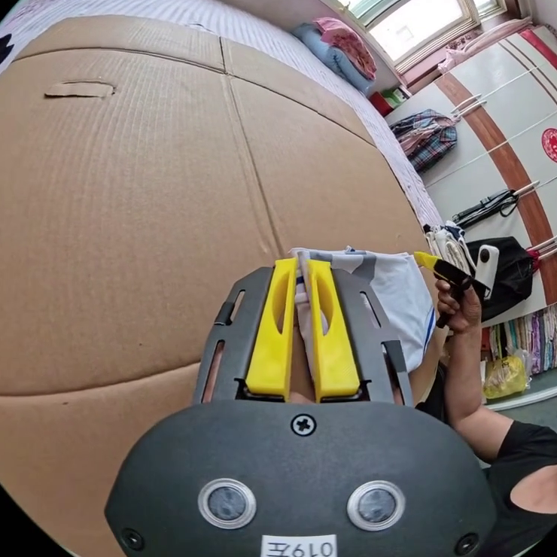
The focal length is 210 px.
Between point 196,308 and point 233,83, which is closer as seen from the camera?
point 196,308

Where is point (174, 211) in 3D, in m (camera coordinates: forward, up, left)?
(0.275, 0.093, 0.152)

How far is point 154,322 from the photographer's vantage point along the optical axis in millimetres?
226

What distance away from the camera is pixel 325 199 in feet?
1.603

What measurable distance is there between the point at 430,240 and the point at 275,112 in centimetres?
109.9

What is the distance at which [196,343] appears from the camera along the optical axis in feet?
0.811

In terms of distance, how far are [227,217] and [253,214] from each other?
49mm

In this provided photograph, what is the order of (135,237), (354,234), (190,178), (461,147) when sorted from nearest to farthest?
(135,237), (190,178), (354,234), (461,147)

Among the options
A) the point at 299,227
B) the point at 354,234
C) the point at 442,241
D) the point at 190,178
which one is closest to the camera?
the point at 190,178

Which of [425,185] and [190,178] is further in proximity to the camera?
[425,185]

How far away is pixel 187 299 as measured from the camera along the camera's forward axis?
257 millimetres

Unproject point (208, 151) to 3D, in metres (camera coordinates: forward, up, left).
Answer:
(0.336, 0.230, 0.134)

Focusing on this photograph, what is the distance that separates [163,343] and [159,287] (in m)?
0.068

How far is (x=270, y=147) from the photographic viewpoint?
43.6cm

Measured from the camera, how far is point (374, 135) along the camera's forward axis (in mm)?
1185

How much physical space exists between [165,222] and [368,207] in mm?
591

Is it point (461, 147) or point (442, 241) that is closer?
point (442, 241)

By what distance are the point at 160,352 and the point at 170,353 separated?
0.039 feet

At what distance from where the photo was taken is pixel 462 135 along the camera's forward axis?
68.25 inches

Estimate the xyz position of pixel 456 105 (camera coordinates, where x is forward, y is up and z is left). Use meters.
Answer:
(1.644, 2.451, -2.510)

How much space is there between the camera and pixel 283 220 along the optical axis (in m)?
0.388

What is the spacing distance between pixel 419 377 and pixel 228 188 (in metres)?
0.707

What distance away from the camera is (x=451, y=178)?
2.038 m
